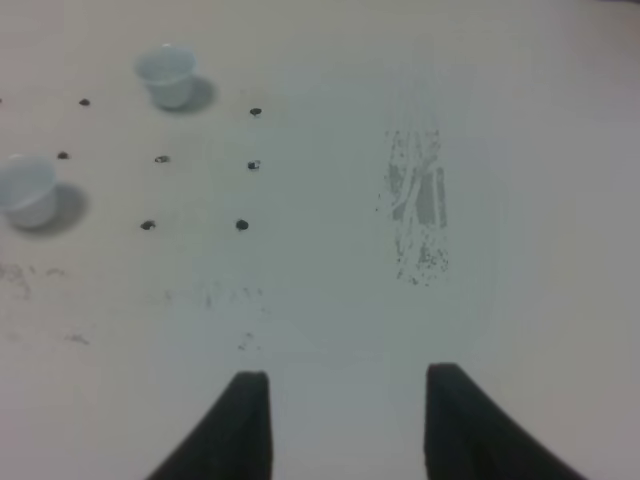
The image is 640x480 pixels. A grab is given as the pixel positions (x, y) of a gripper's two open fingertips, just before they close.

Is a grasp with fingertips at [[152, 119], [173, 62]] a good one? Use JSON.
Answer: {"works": true}

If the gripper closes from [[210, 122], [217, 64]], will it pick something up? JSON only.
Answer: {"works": false, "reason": "slips"}

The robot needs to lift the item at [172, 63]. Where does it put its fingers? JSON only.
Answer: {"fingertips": [[129, 97], [212, 81]]}

